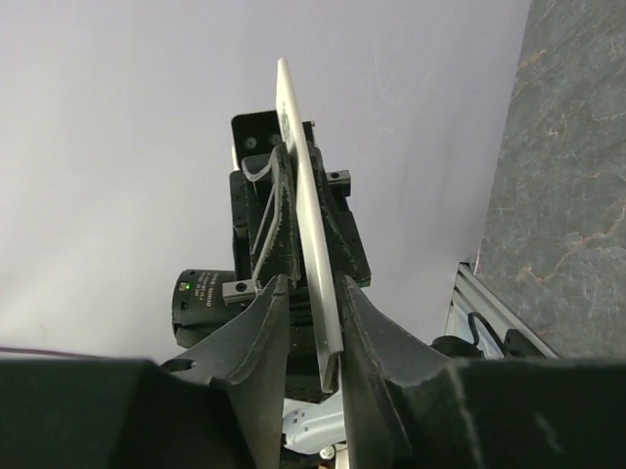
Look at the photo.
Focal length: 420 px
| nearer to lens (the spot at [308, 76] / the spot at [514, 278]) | spot at [514, 278] |
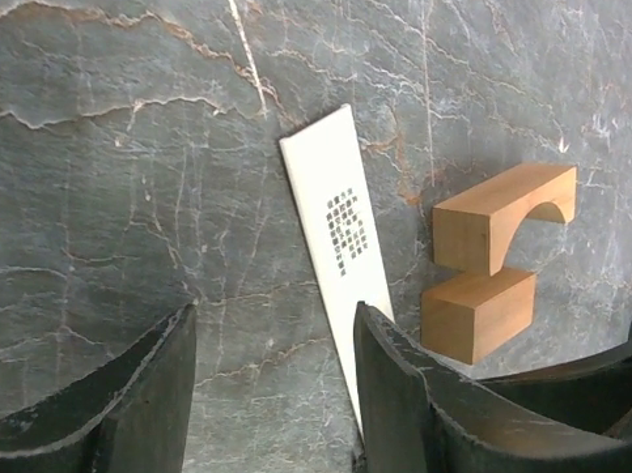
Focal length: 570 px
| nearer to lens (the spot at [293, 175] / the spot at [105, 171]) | spot at [105, 171] |
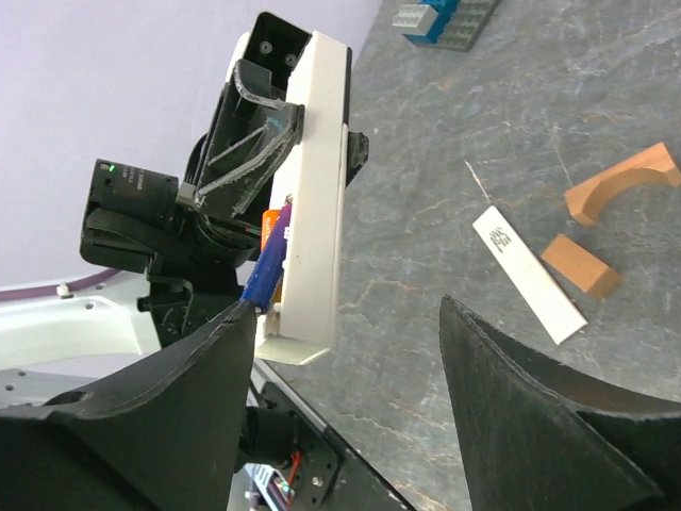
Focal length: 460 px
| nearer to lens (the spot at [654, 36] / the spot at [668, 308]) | spot at [668, 308] |
